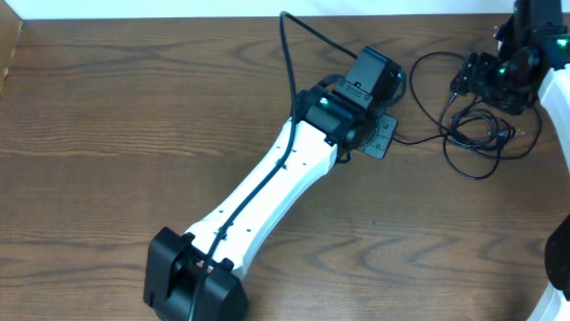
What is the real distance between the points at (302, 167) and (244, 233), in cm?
9.3
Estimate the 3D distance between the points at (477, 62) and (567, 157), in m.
0.259
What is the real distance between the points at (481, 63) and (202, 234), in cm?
51.7
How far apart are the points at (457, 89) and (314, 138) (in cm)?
35.2
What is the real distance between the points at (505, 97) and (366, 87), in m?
0.274
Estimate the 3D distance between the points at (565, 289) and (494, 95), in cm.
34.2
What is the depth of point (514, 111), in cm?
76.6
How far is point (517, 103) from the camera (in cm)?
74.4
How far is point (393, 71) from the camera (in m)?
0.582
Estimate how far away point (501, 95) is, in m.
0.717
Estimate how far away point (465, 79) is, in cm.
74.7
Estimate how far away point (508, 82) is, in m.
0.681
